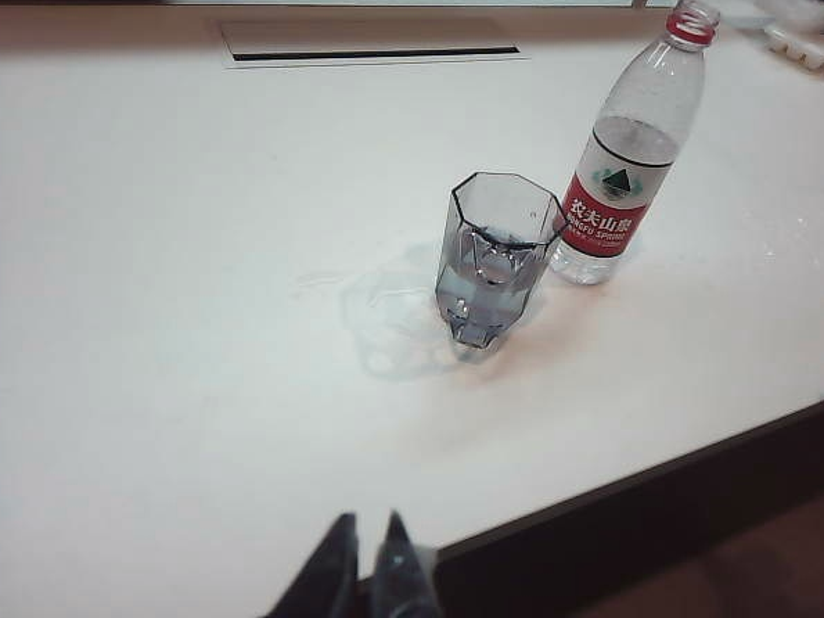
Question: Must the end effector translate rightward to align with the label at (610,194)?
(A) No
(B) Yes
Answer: (B)

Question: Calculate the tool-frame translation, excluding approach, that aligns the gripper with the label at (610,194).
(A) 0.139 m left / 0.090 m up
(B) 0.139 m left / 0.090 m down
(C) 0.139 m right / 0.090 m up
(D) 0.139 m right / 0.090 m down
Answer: (D)

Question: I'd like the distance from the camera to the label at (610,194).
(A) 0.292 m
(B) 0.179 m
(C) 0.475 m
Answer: (C)

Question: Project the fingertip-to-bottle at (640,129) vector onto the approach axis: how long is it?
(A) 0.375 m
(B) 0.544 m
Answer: (A)

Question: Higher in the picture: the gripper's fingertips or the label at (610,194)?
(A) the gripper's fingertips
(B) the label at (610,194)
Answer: (B)

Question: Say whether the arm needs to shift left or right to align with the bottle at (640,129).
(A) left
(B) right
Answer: (B)

